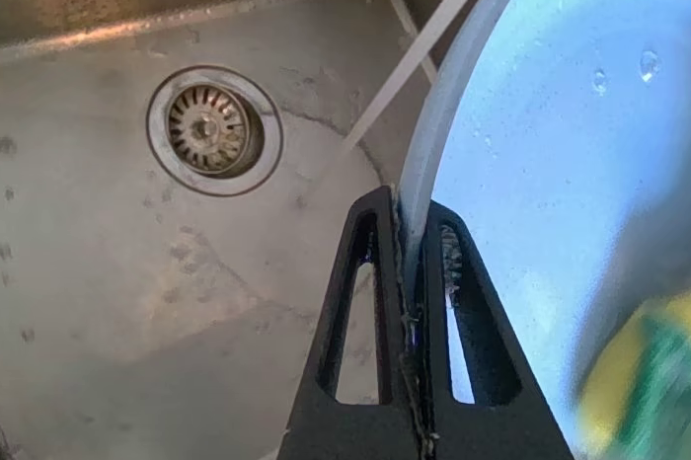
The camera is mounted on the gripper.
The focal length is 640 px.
grip width for the drain strainer at <213, 129>: 0.11 m.
